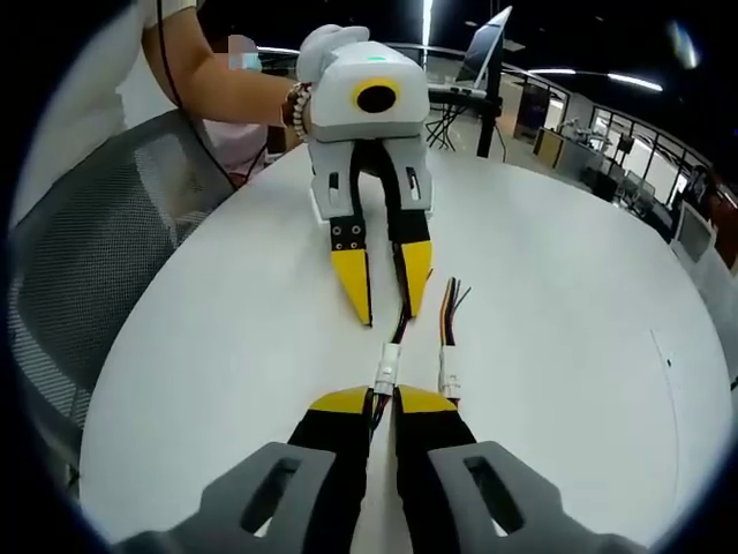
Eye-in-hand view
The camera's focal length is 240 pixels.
Estimate how far from the lens point x=404, y=339 is.
(1) 5.9 inches
(2) 2.7 inches
(3) 12.9 inches
(4) 1.2 inches
(1) 5.9 inches
The joined white JST connector at x=386, y=371 is how far from the camera?
(1) 5.1 inches
(2) 10.9 inches
(1) 5.1 inches
Tell me the distance between the camera and point x=217, y=166.
(1) 5.8 inches
(2) 10.3 inches
(2) 10.3 inches
Find the depth of point x=382, y=419.
(1) 2.9 inches
(2) 6.9 inches
(3) 1.9 inches
(4) 4.5 inches
(4) 4.5 inches
